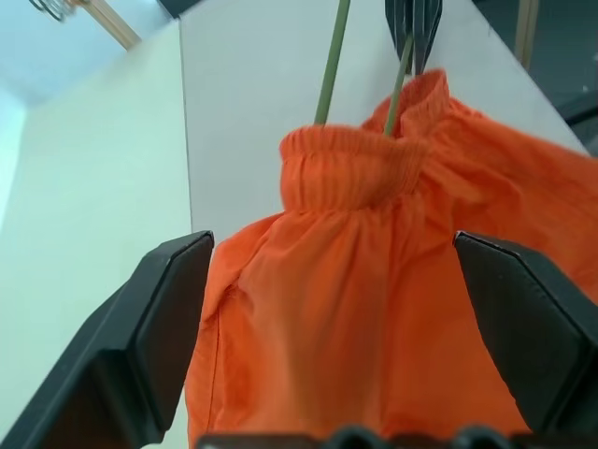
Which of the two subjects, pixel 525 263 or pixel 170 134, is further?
pixel 170 134

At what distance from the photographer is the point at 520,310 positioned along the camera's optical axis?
7.5 centimetres

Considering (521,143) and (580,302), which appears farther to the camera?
(521,143)

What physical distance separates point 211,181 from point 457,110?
277mm

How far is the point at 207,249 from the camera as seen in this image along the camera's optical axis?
99 mm

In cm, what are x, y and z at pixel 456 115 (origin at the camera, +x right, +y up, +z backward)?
(12.7, 8.7, -29.1)

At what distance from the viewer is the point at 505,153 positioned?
0.275 m

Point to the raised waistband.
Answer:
(349, 164)

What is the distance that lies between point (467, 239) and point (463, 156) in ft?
0.690

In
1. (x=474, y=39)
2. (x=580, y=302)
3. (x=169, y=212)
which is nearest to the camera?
(x=580, y=302)

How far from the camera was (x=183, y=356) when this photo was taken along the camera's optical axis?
7.9 cm

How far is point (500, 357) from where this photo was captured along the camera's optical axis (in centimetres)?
8.3

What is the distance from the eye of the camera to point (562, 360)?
64 mm

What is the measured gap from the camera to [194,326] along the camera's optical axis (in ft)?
0.283

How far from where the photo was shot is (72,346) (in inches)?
2.37

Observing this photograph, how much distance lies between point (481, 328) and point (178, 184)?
428mm

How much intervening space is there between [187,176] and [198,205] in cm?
5.4

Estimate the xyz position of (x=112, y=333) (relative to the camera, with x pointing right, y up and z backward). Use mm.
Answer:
(-31, -18, -61)
